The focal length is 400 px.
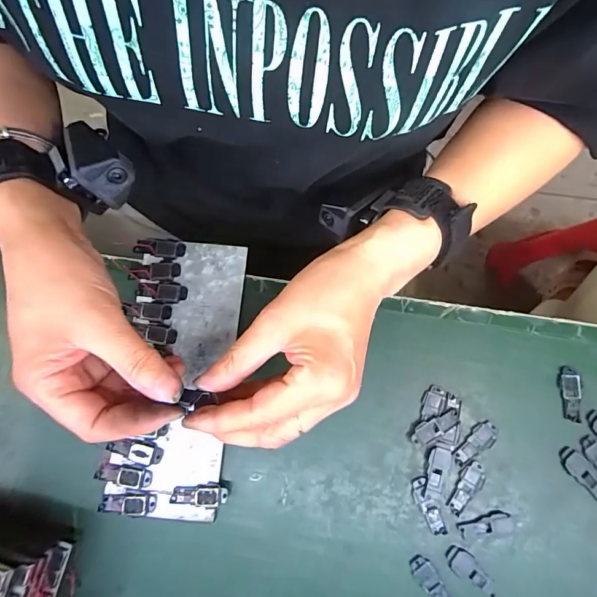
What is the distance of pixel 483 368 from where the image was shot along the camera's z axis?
0.308 metres

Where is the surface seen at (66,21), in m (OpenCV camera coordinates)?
(-0.110, -0.132, 0.191)

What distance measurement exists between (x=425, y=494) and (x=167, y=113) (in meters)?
0.308

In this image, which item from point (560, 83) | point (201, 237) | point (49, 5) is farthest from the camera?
point (201, 237)

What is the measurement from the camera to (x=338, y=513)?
29.3 cm

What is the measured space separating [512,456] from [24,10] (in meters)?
0.396

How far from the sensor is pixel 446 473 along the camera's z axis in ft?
0.963

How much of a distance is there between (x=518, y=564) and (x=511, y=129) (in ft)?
0.987

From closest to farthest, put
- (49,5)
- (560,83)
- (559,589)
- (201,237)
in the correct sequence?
(49,5)
(560,83)
(559,589)
(201,237)

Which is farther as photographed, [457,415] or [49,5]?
[457,415]

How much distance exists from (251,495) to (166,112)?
263mm

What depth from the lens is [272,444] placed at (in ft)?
0.730

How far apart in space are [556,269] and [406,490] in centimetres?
91.2

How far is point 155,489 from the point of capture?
28.7cm

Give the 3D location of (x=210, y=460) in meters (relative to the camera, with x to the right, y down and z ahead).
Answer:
(-0.064, 0.119, 0.295)

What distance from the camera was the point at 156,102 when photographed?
229 millimetres

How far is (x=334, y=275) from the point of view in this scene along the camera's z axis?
0.230 metres

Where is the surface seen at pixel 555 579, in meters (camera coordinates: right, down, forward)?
(0.180, 0.197, 0.282)

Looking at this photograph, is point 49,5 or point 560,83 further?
point 560,83

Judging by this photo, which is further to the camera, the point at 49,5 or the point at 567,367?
the point at 567,367

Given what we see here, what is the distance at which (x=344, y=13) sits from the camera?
0.177m

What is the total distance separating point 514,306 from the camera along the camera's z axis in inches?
41.02

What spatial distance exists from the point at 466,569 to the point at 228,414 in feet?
0.701
